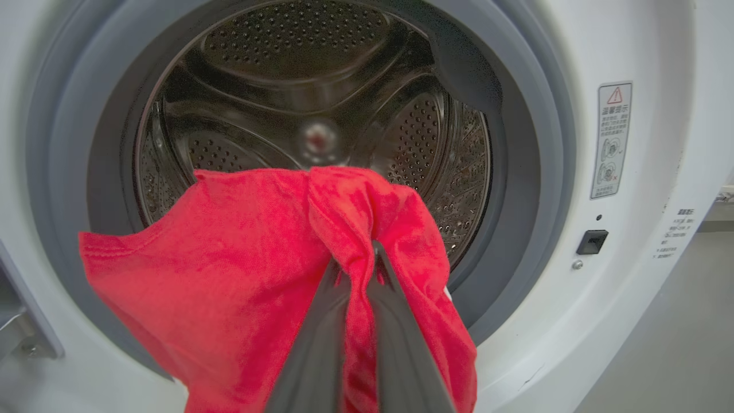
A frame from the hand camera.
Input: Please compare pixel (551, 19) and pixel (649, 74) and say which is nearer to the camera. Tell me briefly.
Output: I'd say pixel (551, 19).
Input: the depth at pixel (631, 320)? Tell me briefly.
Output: Roughly 236 mm.
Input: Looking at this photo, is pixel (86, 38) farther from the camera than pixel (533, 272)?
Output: No.
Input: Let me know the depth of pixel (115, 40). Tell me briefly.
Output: Its depth is about 103 mm.
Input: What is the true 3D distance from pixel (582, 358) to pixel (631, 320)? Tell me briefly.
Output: I'd say 54 mm.
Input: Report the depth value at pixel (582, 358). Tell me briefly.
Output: Looks like 248 mm.
